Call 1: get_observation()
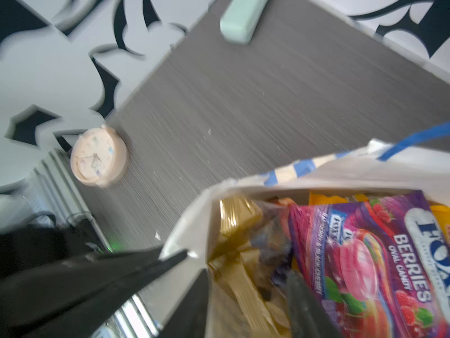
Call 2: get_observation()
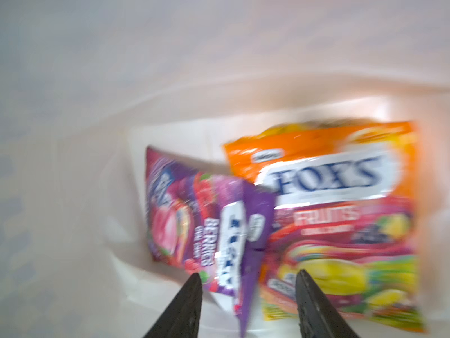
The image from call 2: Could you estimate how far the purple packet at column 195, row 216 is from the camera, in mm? Approx. 194 mm.
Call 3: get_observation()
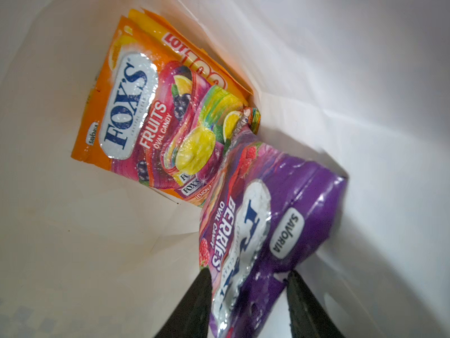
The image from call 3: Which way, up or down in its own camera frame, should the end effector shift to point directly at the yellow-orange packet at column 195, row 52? Up.
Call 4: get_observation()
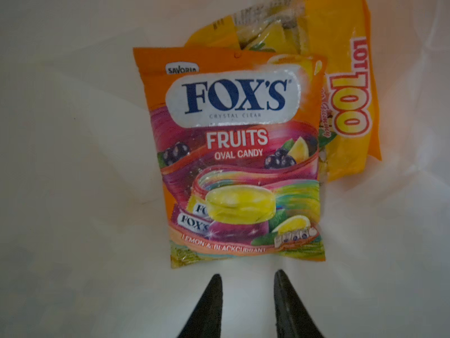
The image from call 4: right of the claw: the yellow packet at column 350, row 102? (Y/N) Y.
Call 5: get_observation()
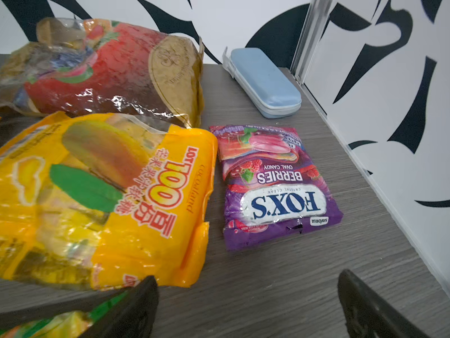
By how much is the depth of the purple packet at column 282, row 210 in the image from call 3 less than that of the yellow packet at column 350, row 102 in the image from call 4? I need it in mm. 71 mm.
